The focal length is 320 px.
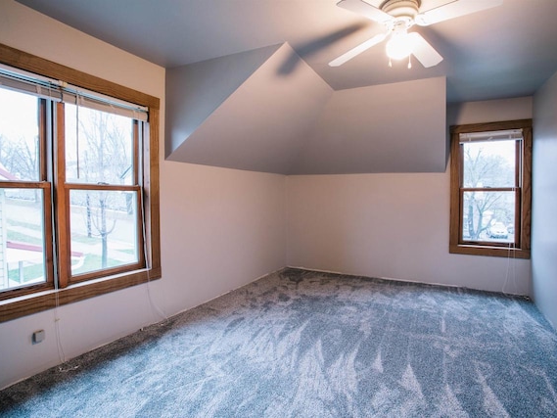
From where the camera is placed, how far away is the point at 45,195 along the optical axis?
2289 mm

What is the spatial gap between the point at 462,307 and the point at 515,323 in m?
0.49

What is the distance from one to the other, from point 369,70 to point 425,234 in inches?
94.7

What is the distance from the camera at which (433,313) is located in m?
3.23

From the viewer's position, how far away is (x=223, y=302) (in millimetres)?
3556

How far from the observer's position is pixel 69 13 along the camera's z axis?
2.13 metres

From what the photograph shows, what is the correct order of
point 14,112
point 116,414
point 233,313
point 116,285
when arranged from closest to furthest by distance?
point 116,414, point 14,112, point 116,285, point 233,313

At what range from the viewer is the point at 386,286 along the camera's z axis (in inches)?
164

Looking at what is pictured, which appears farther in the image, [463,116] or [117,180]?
[463,116]

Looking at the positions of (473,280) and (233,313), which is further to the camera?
(473,280)

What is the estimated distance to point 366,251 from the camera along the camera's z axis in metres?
4.66

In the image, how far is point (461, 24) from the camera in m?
2.14

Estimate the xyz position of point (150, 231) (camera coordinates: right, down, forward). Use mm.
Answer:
(-1182, 208, 2965)

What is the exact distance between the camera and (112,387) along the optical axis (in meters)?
2.04

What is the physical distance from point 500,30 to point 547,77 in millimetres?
1399

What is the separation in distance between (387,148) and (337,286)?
6.24 feet

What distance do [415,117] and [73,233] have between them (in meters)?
3.50

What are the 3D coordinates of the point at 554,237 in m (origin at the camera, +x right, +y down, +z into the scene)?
(2.57, 0.26, 2.92)

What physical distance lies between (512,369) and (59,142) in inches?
141

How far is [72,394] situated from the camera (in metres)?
1.97

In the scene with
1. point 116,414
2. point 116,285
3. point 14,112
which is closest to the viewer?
point 116,414

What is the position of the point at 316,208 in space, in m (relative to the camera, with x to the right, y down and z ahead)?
(0.61, -0.01, 5.01)

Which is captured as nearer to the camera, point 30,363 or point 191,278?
point 30,363
